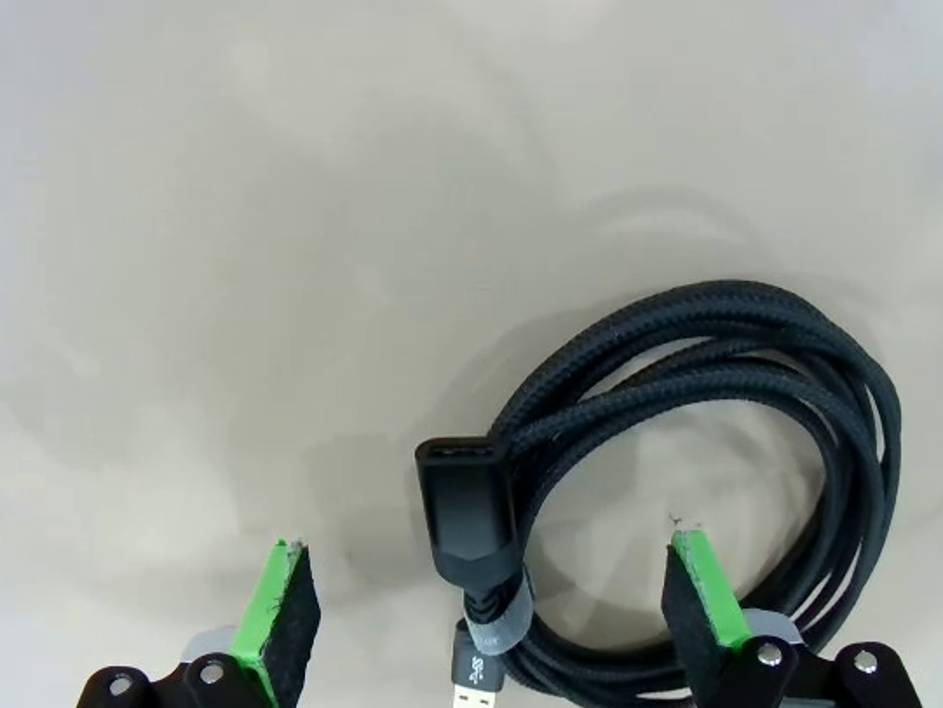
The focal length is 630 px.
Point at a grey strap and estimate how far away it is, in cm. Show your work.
Location: (494, 637)
Endpoints: (473, 640), (533, 597)
Size in the image = sqrt((533 - 473)^2 + (640 - 597)^2) = 74 px
Physical size: about 1.7 cm
Distance from the camera = focal length * physical size / size in the image = 630 * 1.7 / 74 = 14.5 cm
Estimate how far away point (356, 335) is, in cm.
13.7
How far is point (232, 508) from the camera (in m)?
0.149
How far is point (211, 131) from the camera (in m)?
0.118
